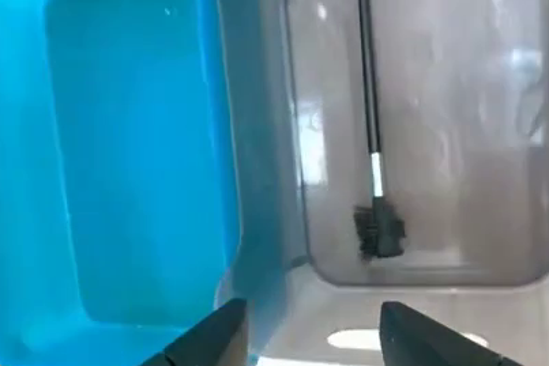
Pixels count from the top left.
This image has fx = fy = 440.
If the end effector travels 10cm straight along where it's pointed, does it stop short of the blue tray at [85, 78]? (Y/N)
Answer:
Y
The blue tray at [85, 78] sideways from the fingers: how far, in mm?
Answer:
left by 140mm
